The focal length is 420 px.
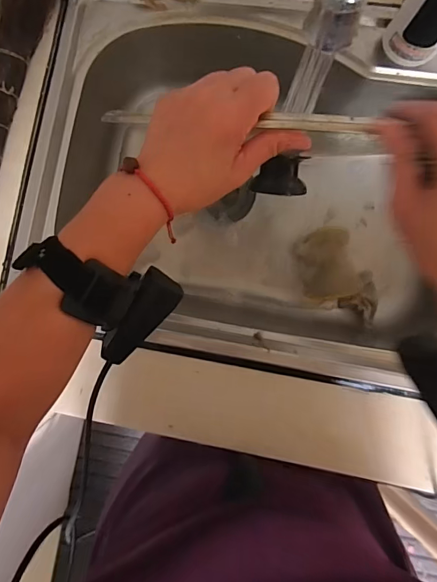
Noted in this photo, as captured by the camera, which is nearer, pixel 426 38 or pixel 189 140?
pixel 189 140

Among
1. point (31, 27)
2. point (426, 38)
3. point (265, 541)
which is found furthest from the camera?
point (31, 27)

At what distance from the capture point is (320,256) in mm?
619

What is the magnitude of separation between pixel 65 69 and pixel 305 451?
1.710 feet

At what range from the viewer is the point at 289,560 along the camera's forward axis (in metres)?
0.269

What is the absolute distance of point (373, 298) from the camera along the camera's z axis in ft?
2.065

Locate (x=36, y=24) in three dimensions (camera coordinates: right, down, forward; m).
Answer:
(-0.218, -0.318, 0.437)

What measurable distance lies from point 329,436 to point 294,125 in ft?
1.147

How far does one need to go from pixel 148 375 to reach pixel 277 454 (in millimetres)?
159

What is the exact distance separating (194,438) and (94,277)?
0.926 ft

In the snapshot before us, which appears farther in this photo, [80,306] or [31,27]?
[31,27]

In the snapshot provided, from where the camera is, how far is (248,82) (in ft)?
0.855

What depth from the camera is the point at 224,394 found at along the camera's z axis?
0.488 meters

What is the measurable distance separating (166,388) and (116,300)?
219 millimetres

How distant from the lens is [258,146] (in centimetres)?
27.9

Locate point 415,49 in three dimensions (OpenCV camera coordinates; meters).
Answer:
(0.208, -0.254, 0.416)

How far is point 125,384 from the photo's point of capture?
479mm

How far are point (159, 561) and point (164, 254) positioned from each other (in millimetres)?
442

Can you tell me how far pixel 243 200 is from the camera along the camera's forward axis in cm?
64.6

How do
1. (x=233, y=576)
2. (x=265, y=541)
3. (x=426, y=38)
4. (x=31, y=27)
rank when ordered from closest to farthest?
(x=233, y=576), (x=265, y=541), (x=426, y=38), (x=31, y=27)

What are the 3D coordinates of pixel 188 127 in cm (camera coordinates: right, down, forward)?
(-1.9, -10.8, 26.0)

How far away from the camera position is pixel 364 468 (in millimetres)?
492

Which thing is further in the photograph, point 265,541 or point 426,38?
point 426,38
